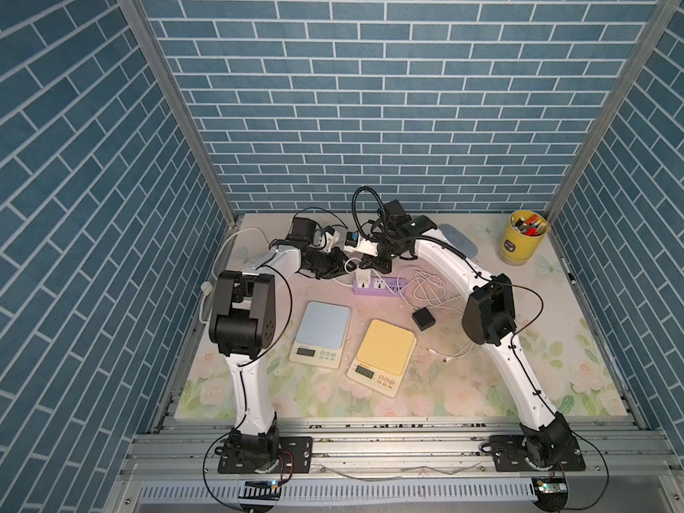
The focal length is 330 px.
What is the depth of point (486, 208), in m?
1.252
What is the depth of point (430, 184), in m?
1.161
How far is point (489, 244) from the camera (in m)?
1.154
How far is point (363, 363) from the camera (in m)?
0.866
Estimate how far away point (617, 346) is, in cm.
93.8
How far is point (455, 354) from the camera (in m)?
0.904
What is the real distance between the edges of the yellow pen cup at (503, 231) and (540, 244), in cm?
12.5
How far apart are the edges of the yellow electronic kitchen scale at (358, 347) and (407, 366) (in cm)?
13.6
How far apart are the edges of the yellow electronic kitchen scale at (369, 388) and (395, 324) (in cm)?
17.7
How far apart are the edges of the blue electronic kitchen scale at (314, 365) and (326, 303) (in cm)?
17.1
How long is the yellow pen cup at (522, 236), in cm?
17.6
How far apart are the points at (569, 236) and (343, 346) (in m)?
0.861
